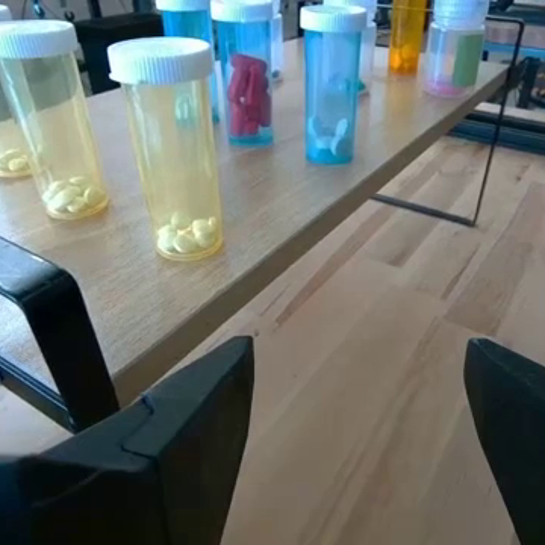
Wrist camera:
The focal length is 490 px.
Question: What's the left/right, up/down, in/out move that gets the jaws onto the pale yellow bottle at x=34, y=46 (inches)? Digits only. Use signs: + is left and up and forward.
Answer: (3.8, 2.8, 2.4)

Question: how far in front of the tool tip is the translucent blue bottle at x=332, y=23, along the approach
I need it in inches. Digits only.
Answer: 4.6

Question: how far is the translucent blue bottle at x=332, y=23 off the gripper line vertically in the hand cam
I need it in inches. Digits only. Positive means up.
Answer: 3.3

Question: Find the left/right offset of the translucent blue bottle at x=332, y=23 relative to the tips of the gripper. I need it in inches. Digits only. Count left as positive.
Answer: 0.3

